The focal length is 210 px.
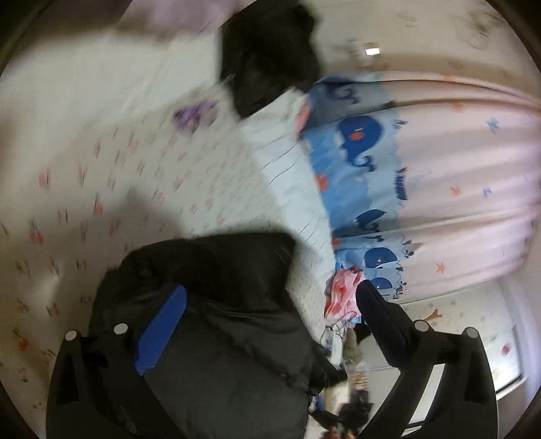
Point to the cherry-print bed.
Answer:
[85,203]

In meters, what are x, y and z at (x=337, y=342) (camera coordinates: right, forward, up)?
(0.371, 0.987, -0.654)

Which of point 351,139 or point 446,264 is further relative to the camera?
point 446,264

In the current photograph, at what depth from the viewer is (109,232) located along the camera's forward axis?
0.501 ft

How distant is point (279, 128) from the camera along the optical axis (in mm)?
632

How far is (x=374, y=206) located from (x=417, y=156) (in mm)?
375

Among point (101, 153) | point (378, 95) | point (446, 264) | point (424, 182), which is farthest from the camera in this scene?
point (446, 264)

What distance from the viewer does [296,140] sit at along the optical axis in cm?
76.1

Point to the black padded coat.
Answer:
(216, 338)

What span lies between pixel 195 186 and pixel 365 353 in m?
1.864

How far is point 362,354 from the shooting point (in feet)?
3.290

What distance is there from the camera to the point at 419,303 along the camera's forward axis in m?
1.513

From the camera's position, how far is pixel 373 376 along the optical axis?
1.218 metres

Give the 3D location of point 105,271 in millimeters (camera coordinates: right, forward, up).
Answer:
(-152, 143, -42)

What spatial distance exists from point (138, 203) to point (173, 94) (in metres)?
0.150

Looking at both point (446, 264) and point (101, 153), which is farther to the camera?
point (446, 264)

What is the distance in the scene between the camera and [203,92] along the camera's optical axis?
31.1 centimetres

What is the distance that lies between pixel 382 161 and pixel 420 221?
0.498m

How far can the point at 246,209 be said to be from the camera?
1.435 ft
